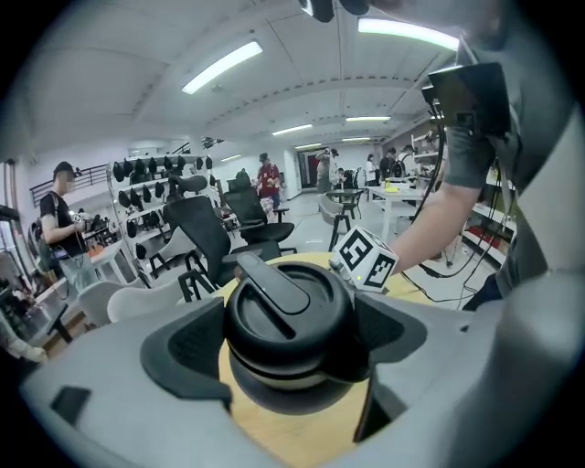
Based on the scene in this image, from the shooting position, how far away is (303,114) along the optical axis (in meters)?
3.410

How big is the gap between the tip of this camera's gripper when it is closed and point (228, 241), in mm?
1200

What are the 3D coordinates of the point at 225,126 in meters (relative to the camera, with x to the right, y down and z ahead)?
(-1.879, -3.015, 3.155)

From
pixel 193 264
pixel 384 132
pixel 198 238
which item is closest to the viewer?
pixel 198 238

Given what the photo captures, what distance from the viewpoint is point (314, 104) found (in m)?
2.831

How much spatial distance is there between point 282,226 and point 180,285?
1279 mm

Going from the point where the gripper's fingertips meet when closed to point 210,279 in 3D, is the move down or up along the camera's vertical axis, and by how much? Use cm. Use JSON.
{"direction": "down", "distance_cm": 27.5}

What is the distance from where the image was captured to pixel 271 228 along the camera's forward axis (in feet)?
5.637

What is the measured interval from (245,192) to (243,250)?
835 millimetres

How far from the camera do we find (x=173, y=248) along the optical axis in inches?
42.50

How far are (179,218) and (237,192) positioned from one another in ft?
3.226

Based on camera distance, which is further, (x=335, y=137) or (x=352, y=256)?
(x=335, y=137)

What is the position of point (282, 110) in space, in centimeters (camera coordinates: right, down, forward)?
(-21.9, -324.9, 296.5)

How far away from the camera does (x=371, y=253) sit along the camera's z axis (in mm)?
168

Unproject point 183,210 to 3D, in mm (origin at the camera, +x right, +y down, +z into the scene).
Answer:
(-698, -138, 756)

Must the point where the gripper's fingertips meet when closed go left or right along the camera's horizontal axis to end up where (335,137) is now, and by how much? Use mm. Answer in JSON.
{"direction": "right", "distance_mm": 1888}

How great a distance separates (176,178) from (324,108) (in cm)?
428.2

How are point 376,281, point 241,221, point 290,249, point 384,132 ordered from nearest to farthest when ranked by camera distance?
point 376,281 → point 241,221 → point 290,249 → point 384,132

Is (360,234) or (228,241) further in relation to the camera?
(228,241)

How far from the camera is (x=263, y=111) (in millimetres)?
2830

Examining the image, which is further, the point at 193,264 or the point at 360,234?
the point at 193,264

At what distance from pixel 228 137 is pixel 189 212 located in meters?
4.343

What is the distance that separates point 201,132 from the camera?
282.8cm

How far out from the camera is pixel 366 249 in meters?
0.179

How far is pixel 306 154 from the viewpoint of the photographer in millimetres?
5374

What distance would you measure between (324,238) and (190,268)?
82.12 inches

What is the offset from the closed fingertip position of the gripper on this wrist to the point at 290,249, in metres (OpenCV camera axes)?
(-0.022, 0.202, 1.811)
